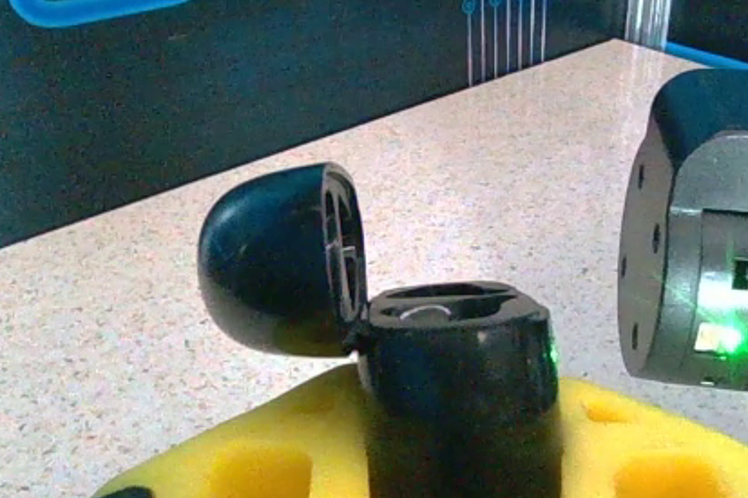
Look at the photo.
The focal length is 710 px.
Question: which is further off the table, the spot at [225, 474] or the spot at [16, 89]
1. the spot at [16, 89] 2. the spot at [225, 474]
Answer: 2

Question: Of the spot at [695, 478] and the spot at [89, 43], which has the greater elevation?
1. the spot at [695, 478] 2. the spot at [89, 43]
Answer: 1

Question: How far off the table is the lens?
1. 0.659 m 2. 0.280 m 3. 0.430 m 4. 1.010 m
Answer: 2

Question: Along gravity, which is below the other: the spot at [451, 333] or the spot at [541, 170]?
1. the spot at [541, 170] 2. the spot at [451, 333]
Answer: 1

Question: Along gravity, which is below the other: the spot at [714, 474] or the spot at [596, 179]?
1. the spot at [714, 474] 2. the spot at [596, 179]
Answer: 2

